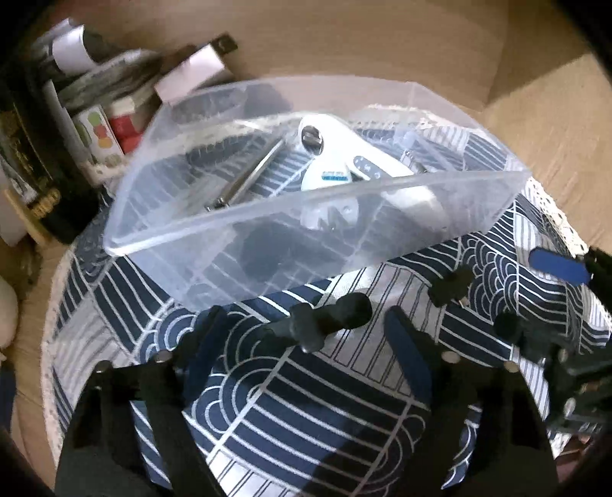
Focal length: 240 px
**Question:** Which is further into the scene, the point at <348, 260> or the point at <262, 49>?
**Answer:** I'd go with the point at <262, 49>.

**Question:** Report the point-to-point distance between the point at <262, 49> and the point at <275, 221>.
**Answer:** Straight line: 26.7cm.

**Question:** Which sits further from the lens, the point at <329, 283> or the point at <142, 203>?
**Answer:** I think the point at <329, 283>.

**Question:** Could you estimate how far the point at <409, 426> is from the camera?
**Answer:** 8.9cm.

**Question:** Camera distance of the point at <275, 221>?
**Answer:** Around 8.0cm.

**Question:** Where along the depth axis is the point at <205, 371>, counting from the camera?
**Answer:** It's 7.7cm away.

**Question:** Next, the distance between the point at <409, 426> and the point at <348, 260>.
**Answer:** Somewhere around 10.2cm.

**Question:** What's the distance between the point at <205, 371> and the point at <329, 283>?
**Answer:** 8.5cm

